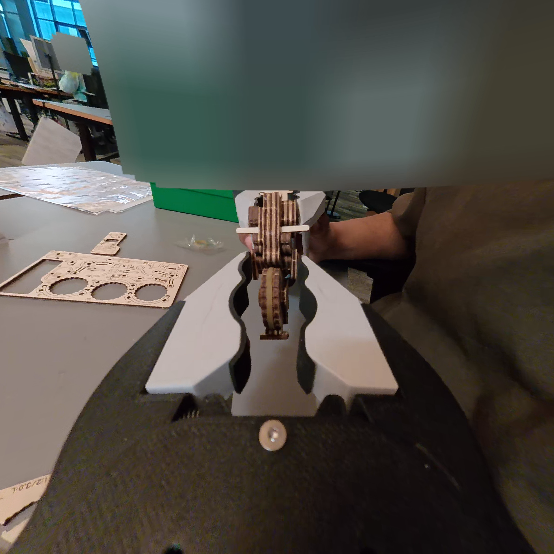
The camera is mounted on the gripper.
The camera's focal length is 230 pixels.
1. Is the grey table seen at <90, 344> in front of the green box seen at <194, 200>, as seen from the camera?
yes
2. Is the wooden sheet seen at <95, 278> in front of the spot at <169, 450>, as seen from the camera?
no
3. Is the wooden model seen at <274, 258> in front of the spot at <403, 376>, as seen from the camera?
no
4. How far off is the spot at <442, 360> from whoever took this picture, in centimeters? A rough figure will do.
About 19 cm.
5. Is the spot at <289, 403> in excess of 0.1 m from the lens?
yes
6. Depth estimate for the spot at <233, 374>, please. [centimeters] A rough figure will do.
It's roughly 7 cm from the lens.
